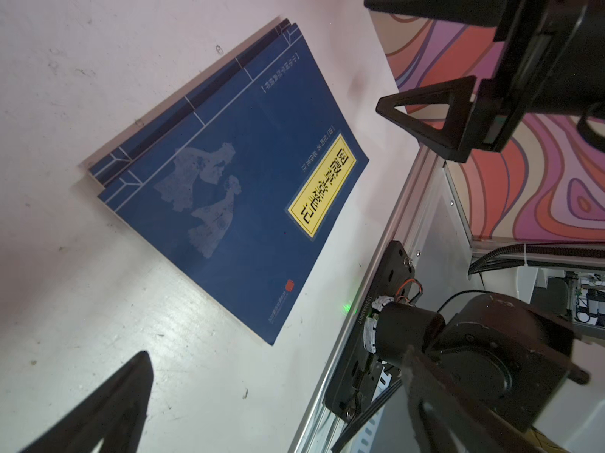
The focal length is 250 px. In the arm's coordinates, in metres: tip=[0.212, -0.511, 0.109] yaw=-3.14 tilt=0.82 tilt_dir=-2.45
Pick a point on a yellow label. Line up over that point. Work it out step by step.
Yellow label: pixel (307, 210)
Where the gripper would land: (185, 307)
Offset right in the image ~ 0.104 m
Offset up in the image ~ 0.064 m
Image right, in the arm's axes = (cos(yaw), sin(yaw)) = (cos(-3.14), sin(-3.14)) = (-1.000, -0.002)
Image up, in the arm's axes = (-sin(yaw), cos(yaw)) = (0.002, -1.000)
Move = offset right * image right + offset up * image up = 0.104 * (-1.000, -0.002) + 0.064 * (0.002, -1.000) = (-0.104, -0.064) m
Target = tip + move = (0.212, -0.511) + (-0.104, -0.064) = (0.108, -0.575) m
Length of the move = sqrt((-0.104)**2 + (-0.064)**2) = 0.122 m
Lined up before moving (within 0.02 m)? 0.122 >= 0.02, so no
